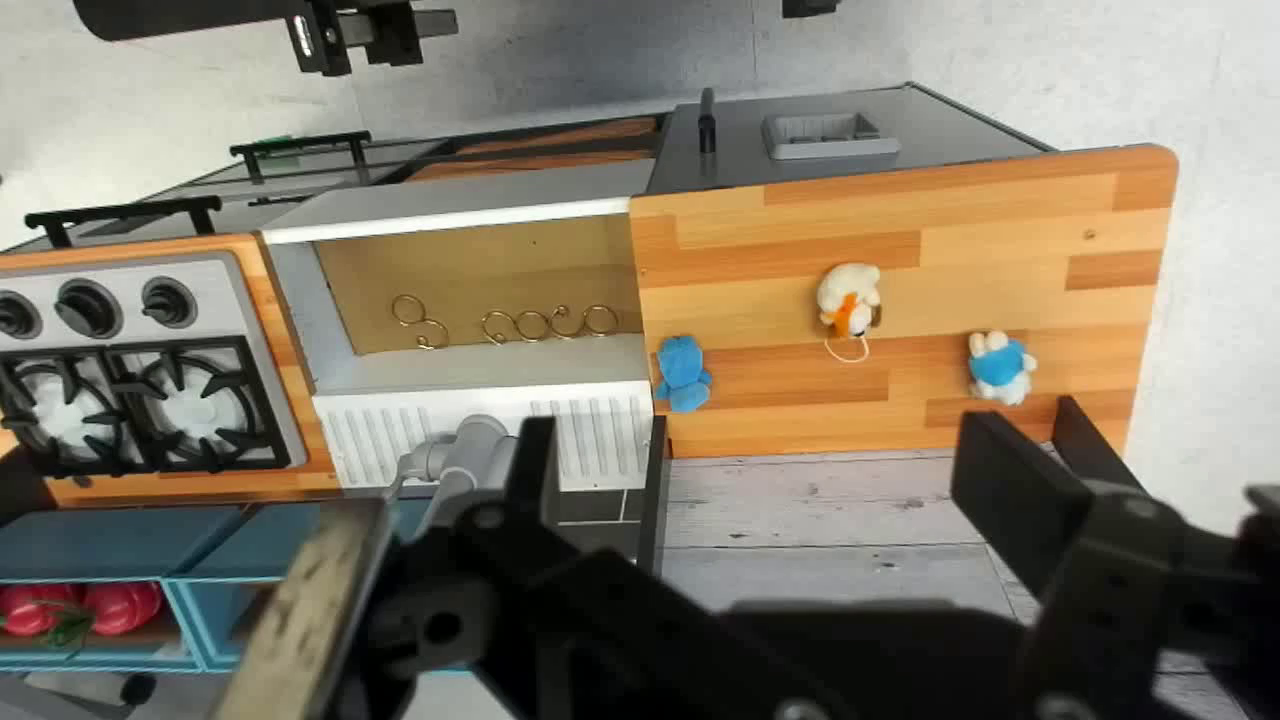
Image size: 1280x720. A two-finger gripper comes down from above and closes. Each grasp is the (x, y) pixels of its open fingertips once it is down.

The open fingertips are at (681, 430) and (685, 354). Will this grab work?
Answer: No

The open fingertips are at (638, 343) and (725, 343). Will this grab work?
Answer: No

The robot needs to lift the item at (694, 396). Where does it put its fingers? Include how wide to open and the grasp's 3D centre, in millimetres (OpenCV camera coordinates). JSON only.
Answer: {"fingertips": [[646, 370], [719, 389]], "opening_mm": 67, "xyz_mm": [38, 15, 648]}

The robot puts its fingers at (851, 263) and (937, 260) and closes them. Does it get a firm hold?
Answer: No

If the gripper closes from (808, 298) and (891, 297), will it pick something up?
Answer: Yes

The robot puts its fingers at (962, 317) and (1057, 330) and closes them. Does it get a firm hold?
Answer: No

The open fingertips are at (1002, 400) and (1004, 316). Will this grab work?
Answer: Yes

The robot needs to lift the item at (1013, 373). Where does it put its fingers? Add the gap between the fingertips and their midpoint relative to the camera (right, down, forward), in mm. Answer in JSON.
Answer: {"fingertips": [[955, 381], [1034, 337]], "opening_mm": 68, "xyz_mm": [288, -2, 598]}

